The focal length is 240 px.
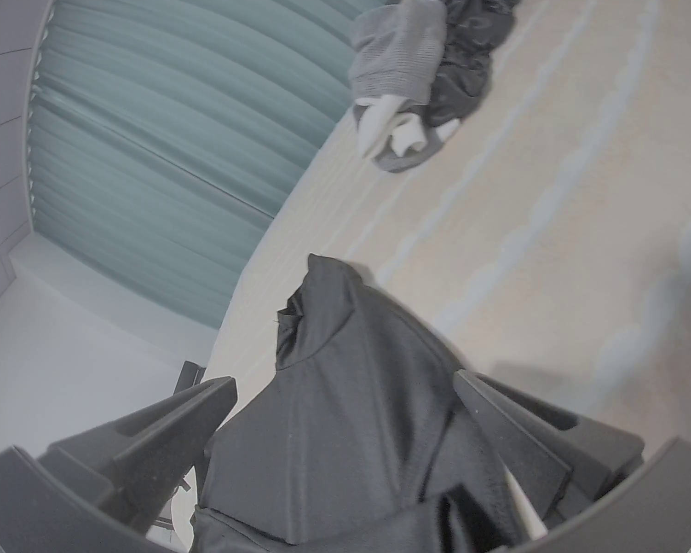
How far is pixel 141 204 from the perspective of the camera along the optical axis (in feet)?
4.743

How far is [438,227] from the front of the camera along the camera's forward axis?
176 millimetres

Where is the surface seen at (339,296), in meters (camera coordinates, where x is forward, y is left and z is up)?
(0.240, 0.006, -0.020)

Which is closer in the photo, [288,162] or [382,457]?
[382,457]

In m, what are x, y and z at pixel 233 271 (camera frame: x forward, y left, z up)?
(1.979, 0.981, 0.035)

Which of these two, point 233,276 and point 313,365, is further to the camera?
point 233,276

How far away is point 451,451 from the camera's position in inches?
3.79

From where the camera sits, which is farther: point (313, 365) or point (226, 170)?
point (226, 170)

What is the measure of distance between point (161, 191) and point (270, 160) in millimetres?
898

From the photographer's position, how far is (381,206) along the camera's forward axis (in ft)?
0.873

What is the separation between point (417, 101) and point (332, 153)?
60.8 cm

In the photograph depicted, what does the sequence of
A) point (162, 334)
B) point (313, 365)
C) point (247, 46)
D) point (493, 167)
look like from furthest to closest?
point (162, 334) > point (247, 46) > point (313, 365) > point (493, 167)

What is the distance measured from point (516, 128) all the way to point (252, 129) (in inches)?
60.73

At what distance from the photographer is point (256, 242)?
178.8 cm

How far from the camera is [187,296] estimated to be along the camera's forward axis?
2.117 meters

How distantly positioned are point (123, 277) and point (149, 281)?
317mm

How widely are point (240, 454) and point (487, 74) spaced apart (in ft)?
1.855

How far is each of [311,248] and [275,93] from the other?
4.213 ft

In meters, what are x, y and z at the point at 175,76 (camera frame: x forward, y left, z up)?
(0.945, 1.030, 1.190)

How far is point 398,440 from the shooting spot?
0.389 feet

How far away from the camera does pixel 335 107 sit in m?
1.215

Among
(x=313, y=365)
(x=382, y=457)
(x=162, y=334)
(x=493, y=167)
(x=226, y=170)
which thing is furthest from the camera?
(x=162, y=334)

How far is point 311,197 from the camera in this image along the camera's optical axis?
663 millimetres
